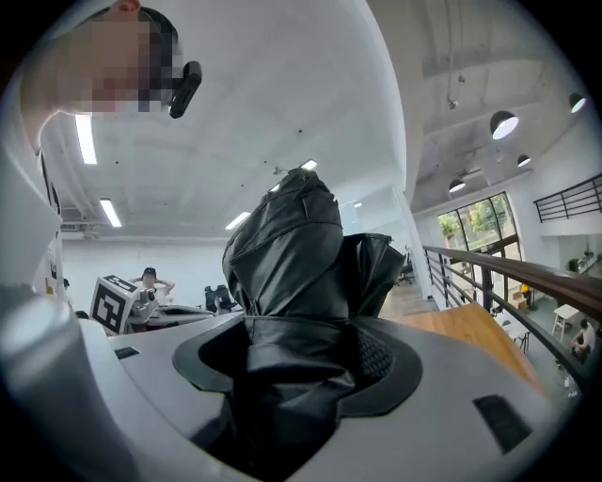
Is the surface at (167, 225) farther from the camera than the surface at (415, 158)? Write 1 for yes and 0 for no.
1

So how far away from us is the surface at (319, 136) in this picture? I need it in meters.
2.44 m

Relative to the camera, is the surface at (240, 164) farther off than the surface at (223, 281)? Write 1 for yes and 0 for no.
0

Which lies at the greater depth: the surface at (340, 143) or the surface at (266, 168)?
the surface at (266, 168)

